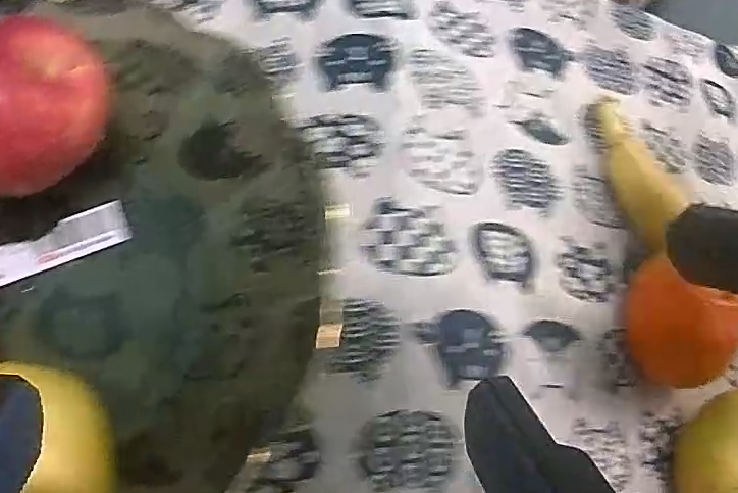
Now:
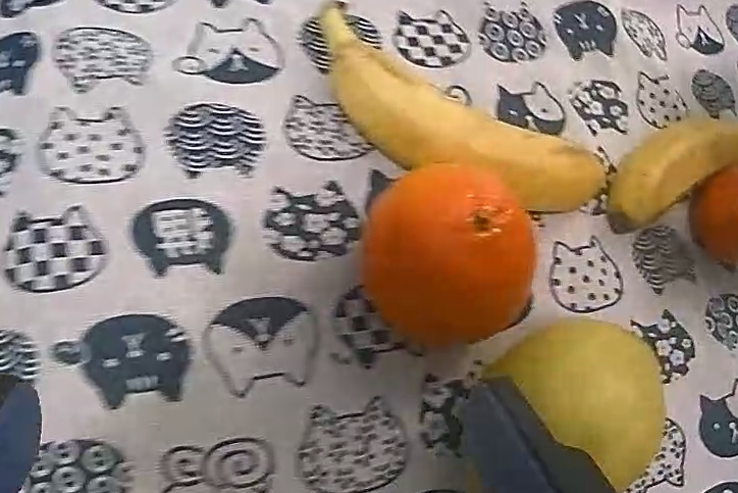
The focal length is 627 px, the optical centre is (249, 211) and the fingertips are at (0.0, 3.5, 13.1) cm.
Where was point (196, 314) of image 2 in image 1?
[512, 323]
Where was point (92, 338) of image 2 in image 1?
[445, 324]
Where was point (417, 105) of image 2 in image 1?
[672, 200]
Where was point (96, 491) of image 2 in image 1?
[430, 460]
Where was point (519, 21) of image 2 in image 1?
[719, 151]
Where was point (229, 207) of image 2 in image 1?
[536, 242]
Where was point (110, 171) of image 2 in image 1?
[455, 184]
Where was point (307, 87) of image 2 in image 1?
[585, 160]
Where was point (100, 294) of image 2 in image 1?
[447, 287]
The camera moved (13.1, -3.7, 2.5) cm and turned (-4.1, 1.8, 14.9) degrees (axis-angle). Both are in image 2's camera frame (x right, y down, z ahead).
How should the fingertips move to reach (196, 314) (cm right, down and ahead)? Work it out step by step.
In image 1: (512, 323)
Lens distortion: too large to triangulate
Depth by eye ≈ 22.9 cm
Right of the camera = (x − centre x) × depth ÷ focal length = (196 − 249) × 22.9 ÷ 627 = -1.9 cm
Down from the camera = (y − centre y) × depth ÷ focal length = (314 − 211) × 22.9 ÷ 627 = 3.8 cm
Offset = (right, down, depth) − fingertips = (-1.9, 3.8, 22.9) − (0.0, 3.5, 13.1) = (-1.9, 0.3, 9.8) cm
Between the fingers? no
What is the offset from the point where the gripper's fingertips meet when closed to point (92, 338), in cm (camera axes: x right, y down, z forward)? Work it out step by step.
In image 1: (445, 324)
Lens distortion: small
Without the rotation = (445, 324) rotated by (4.1, -1.8, -14.9) degrees = (439, 227)
Shift in x = 439 − 92 = 347 px
Pixels from centre = 439 − 249 = 190 px
Depth = (focal length × move right − pixels from centre × move ahead) ÷ shift = (627 × 13.1 − 190 × 2.5) ÷ 347 = (8213.7 − 475) ÷ 347 = 7738.7 ÷ 347 = 22.3 cm
Right of the camera ≈ -5.8 cm
Down from the camera ≈ 4.7 cm
Offset = (right, down, depth) − fingertips = (-5.8, 4.7, 22.3) − (0.0, 3.5, 13.1) = (-5.8, 1.2, 9.2) cm
Between the fingers? no
